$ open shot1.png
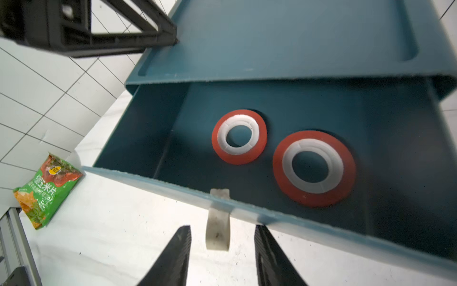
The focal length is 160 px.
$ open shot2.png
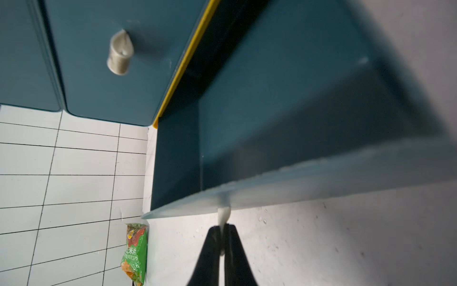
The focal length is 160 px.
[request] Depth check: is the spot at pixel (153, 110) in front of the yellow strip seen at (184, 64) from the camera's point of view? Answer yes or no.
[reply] no
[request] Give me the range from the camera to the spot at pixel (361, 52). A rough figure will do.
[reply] 3 in
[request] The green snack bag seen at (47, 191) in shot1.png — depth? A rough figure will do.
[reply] 15 in
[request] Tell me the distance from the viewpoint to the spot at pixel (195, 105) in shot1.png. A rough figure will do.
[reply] 7 in
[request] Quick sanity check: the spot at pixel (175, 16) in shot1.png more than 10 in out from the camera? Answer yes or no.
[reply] no
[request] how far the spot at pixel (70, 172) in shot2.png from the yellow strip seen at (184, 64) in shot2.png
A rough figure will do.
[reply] 25 in
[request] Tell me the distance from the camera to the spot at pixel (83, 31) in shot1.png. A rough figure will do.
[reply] 4 in
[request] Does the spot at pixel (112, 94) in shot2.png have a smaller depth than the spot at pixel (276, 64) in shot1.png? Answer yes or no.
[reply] no
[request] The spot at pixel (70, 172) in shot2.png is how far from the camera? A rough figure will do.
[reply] 21 in
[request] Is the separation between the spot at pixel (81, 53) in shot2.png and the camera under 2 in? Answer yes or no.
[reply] no
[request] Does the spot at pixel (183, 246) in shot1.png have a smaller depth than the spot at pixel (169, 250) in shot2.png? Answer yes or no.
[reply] yes
